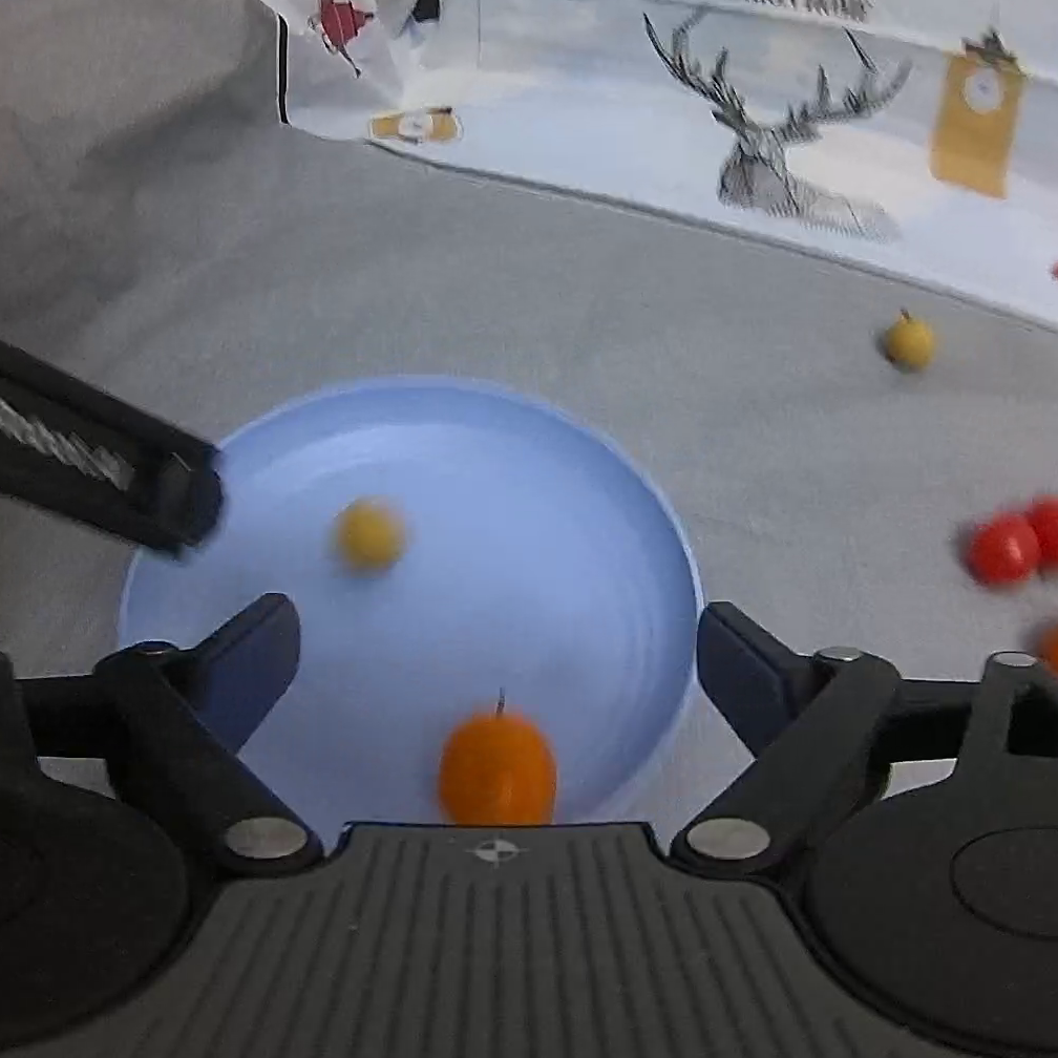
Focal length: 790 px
What's the distance from my viewpoint to the orange at (496, 761), in cm?
Roughly 20.9 centimeters from the viewpoint.
Grasp planning: width of the yellow fruit at (368, 529), in cm?
2.6 centimeters
What's the length of the vector from the blue plate at (544, 582) to the orange at (496, 761), in cm?
roughly 7.9 centimeters
